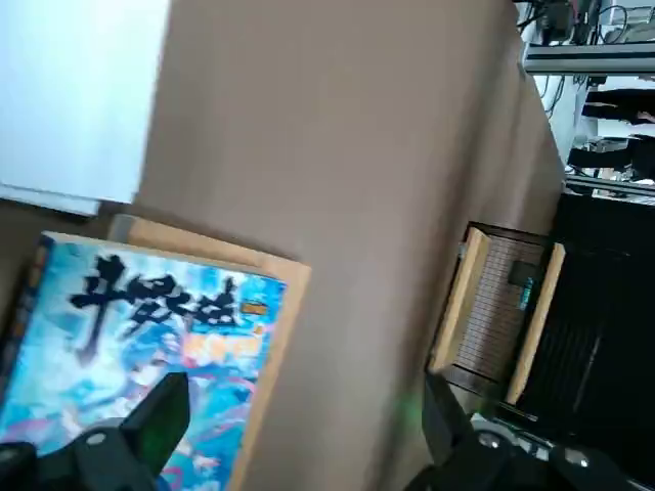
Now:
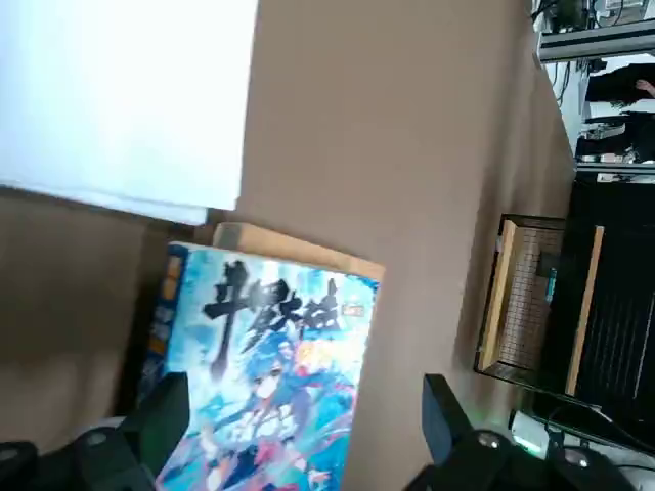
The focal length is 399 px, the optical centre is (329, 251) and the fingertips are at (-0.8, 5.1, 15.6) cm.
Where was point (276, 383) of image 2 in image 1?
[158, 372]
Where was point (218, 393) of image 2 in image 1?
[85, 378]
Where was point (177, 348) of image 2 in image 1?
[37, 334]
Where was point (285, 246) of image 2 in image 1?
[186, 242]
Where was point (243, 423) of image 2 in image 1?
[115, 408]
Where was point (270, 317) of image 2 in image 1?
[152, 310]
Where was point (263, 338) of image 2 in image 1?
[143, 329]
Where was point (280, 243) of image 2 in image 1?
[180, 239]
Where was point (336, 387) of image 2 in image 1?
[230, 379]
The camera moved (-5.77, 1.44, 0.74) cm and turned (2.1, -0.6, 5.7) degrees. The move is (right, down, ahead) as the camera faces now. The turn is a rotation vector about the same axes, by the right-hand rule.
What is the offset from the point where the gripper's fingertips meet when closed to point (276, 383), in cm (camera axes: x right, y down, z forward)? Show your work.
Same point in image 1: (158, 372)
Lens distortion: small
Without the rotation = (158, 372) rotated by (-2.1, 0.6, -5.7) degrees = (174, 404)
Parallax in x = 174 − 276 = -102 px
Pixels from centre = 174 − 329 = -155 px
Depth = (focal length × move right − pixels from centre × move ahead) ÷ parallax = (399 × (-5.77) − (-155) × 0.74) ÷ (-102) = (-2302.23 − (-114.7)) ÷ (-102) = -2187.53 ÷ (-102) = 21.4 cm
Right of the camera = (x − centre x) × depth ÷ focal length = (276 − 329) × 21.4 ÷ 399 = -2.8 cm
Down from the camera = (y − centre y) × depth ÷ focal length = (383 − 251) × 21.4 ÷ 399 = 7.1 cm
From the fingertips = (right, down, depth) − fingertips = (-2.8, 7.1, 21.4) − (-0.8, 5.1, 15.6) = (-2.0, 2.0, 5.8) cm
Between the fingers? no
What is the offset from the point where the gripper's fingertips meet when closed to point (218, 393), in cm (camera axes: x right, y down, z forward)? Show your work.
Same point in image 1: (85, 378)
Lens distortion: small
Without the rotation = (85, 378) rotated by (-2.1, 0.6, -5.7) degrees = (102, 417)
Parallax in x = 102 − 218 = -116 px
Pixels from centre = 102 − 329 = -227 px
Depth = (focal length × move right − pixels from centre × move ahead) ÷ parallax = (399 × (-5.77) − (-227) × 0.74) ÷ (-116) = (-2302.23 − (-167.98)) ÷ (-116) = -2134.25 ÷ (-116) = 18.4 cm
Right of the camera = (x − centre x) × depth ÷ focal length = (218 − 329) × 18.4 ÷ 399 = -5.1 cm
Down from the camera = (y − centre y) × depth ÷ focal length = (393 − 251) × 18.4 ÷ 399 = 6.5 cm
From the fingertips = (right, down, depth) − fingertips = (-5.1, 6.5, 18.4) − (-0.8, 5.1, 15.6) = (-4.3, 1.4, 2.8) cm
Between the fingers? no
